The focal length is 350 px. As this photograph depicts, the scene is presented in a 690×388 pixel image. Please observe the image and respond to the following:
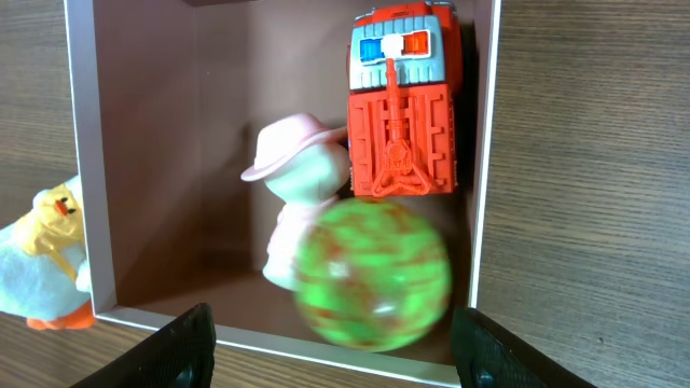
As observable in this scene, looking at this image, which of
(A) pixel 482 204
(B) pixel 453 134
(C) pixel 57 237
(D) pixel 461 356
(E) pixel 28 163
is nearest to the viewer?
(D) pixel 461 356

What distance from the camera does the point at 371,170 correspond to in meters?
0.155

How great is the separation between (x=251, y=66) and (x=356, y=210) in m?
0.143

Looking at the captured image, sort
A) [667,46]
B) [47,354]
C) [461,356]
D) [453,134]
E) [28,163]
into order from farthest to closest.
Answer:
[47,354], [28,163], [667,46], [453,134], [461,356]

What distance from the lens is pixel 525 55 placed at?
198 mm

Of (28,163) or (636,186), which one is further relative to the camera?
(28,163)

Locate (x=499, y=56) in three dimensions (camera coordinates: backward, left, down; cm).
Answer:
(-20.3, -9.2, -8.0)

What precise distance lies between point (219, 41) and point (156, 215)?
0.127m

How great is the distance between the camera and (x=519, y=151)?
0.204 meters

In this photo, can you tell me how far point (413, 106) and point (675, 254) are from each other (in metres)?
0.173

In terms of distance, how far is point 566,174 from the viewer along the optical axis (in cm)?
19.9

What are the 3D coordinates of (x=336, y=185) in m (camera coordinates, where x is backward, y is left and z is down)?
(-0.195, 0.003, -0.004)

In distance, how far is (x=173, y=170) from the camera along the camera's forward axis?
233 millimetres

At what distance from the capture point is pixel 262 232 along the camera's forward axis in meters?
0.252

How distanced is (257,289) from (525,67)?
0.684 ft

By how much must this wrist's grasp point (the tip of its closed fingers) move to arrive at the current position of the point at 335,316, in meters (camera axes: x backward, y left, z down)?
(-0.052, 0.002, 0.017)

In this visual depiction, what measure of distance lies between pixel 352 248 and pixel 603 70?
0.558 feet

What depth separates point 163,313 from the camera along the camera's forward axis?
0.188m

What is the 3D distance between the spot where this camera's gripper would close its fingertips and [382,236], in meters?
0.059

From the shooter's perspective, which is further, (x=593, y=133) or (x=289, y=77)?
(x=289, y=77)

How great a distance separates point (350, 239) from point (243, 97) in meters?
0.148

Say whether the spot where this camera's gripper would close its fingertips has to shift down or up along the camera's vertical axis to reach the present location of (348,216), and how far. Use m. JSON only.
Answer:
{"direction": "up", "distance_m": 0.024}

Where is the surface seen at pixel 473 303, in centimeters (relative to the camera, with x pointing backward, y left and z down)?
(-13.2, -5.0, 4.2)

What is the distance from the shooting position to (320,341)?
163 millimetres

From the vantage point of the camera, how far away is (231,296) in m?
0.210

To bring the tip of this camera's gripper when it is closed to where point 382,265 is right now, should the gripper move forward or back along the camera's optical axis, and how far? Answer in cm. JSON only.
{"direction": "forward", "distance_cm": 4.9}
